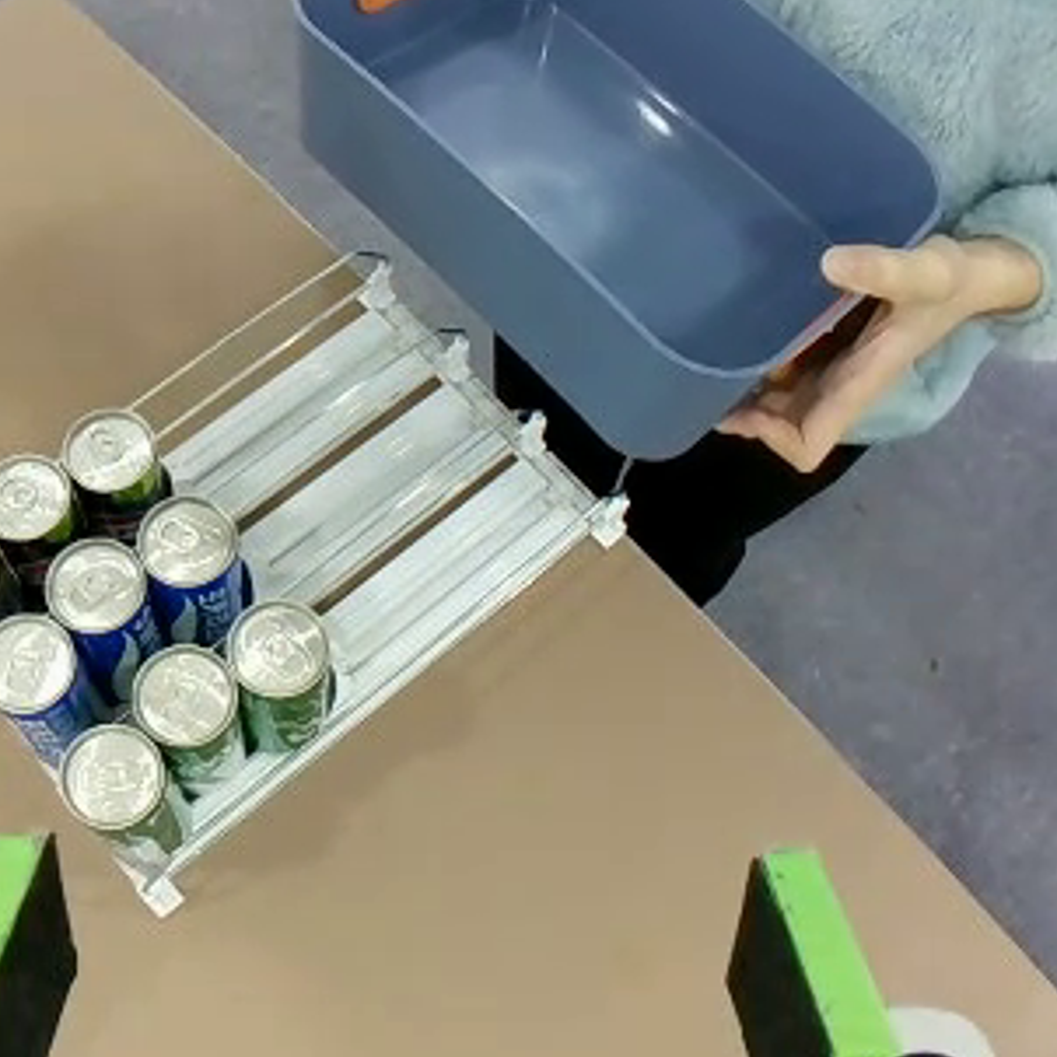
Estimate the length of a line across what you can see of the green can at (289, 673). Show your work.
Physical span ≈ 4.5 cm
Edges: (240, 684), (329, 666)
Span in the image = √((329 - 240)² + (684 - 666)²) = 91 px
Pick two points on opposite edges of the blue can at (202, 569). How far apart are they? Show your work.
Physical span ≈ 4.8 cm
Edges: (148, 586), (238, 559)
Span in the image = √((238 - 148)² + (586 - 559)²) = 94 px
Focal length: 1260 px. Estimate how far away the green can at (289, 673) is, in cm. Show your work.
Depth = focal length × physical span / span in the image = 1260 × 4.5 / 91 = 62.3 cm
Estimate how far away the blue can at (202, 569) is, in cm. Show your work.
Depth = focal length × physical span / span in the image = 1260 × 4.8 / 94 = 64.3 cm
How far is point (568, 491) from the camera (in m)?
0.812
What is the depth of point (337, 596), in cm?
78.1
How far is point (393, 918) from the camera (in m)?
0.702
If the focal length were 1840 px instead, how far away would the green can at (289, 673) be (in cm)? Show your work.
Depth = focal length × physical span / span in the image = 1840 × 4.5 / 91 = 91.0 cm
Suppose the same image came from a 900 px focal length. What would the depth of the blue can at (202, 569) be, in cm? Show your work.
Depth = focal length × physical span / span in the image = 900 × 4.8 / 94 = 46.0 cm
